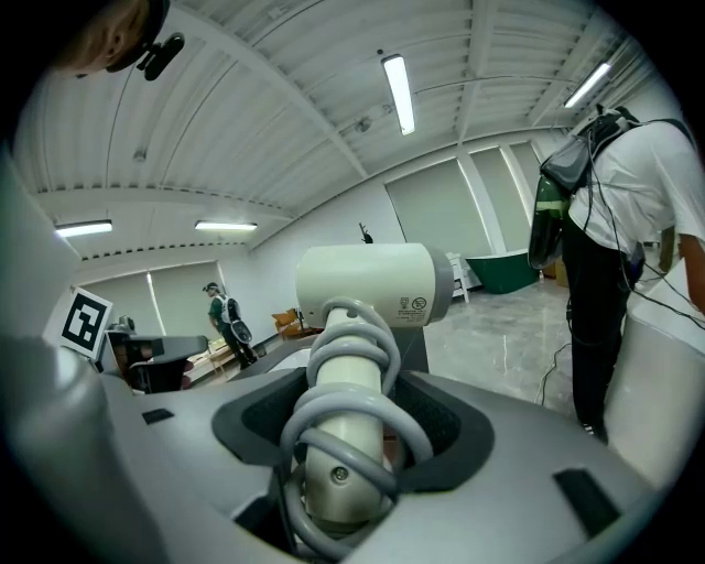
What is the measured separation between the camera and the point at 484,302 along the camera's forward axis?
207.5cm

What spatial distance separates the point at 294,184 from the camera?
2.548 meters

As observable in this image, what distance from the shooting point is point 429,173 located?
2678mm

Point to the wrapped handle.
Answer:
(350, 442)

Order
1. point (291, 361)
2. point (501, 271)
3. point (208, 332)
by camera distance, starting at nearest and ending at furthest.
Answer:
point (291, 361) → point (501, 271) → point (208, 332)

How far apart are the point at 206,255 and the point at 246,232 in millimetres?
1099

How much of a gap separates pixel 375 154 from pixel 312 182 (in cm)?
121.7

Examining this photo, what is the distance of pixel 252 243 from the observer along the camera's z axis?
4.013 metres

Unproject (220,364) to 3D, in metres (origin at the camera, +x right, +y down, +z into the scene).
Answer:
(-2.450, 1.474, 2.399)

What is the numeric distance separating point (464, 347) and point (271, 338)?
14.477 ft

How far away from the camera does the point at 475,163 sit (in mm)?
2323

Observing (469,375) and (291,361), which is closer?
(291,361)

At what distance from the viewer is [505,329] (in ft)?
4.287

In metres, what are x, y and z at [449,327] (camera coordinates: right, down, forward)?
(1.176, 0.535, 1.837)

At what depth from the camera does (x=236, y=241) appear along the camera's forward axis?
3.750 meters

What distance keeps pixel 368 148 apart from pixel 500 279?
9.514ft

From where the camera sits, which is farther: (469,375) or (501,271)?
(501,271)

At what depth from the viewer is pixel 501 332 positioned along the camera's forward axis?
51.43 inches
